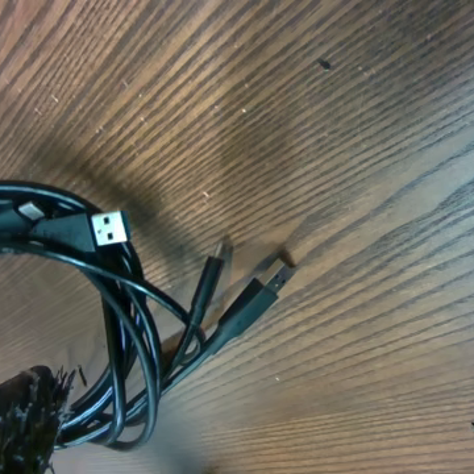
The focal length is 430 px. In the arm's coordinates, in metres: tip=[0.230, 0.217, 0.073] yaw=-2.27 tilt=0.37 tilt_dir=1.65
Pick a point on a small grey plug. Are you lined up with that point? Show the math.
Small grey plug: at (108, 223)
Going straight down, the gripper lands at: (342, 192)
Gap right in the picture ≈ -0.083 m
Gap up in the picture ≈ -0.013 m
Picture right, in the arm's axes = (cos(yaw), sin(yaw)) = (cos(-2.27), sin(-2.27)) = (-0.644, -0.765)
Picture up, in the arm's axes = (-sin(yaw), cos(yaw)) = (0.765, -0.644)
Move = gap right · picture right + gap up · picture up = -0.083 · (-0.644, -0.765) + (-0.013) · (0.765, -0.644) = (0.044, 0.072) m
Goal = tip + move = (0.230, 0.217) + (0.044, 0.072) = (0.274, 0.289) m
Length of the move = √(0.044² + 0.072²) = 0.084 m
Lined up (within 0.02 m)? 0.084 ≥ 0.02, so no
